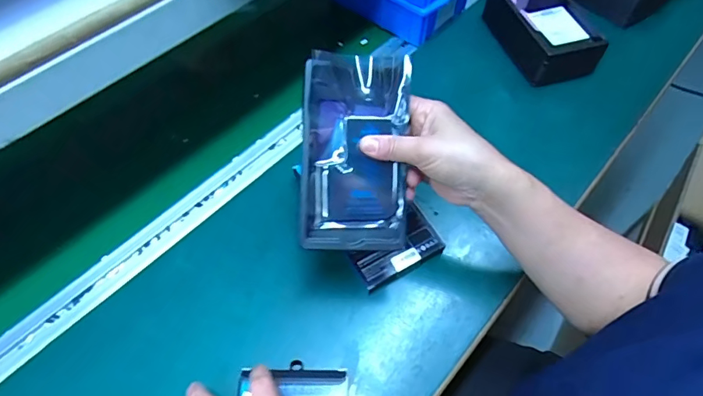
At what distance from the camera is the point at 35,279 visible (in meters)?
0.549

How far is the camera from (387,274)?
1.435 ft

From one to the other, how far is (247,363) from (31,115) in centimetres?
30.0

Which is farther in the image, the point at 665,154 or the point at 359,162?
the point at 665,154

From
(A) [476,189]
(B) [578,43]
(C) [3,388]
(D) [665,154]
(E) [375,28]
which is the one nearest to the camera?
(A) [476,189]

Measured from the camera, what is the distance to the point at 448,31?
637 mm

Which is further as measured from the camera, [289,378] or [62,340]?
[62,340]

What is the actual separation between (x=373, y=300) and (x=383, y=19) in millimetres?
415

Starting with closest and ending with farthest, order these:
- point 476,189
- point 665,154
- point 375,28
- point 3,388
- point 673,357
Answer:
point 673,357
point 476,189
point 3,388
point 375,28
point 665,154

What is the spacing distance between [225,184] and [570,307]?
385mm

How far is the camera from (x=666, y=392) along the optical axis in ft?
0.726

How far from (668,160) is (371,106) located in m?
1.151

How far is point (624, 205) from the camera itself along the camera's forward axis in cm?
128.3

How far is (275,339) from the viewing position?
1.379 ft

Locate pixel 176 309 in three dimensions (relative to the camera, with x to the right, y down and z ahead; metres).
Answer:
(-0.177, 0.112, 0.441)

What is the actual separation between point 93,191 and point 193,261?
209 millimetres

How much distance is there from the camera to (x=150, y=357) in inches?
16.28

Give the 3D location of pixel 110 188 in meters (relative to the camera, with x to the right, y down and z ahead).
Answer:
(-0.319, -0.013, 0.579)

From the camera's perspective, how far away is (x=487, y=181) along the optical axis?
0.355 meters

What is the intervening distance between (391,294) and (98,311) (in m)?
0.295

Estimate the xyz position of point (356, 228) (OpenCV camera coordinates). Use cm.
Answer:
(0.4, 2.7, 38.2)

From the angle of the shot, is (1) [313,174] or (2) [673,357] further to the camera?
(1) [313,174]

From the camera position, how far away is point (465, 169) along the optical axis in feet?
1.159
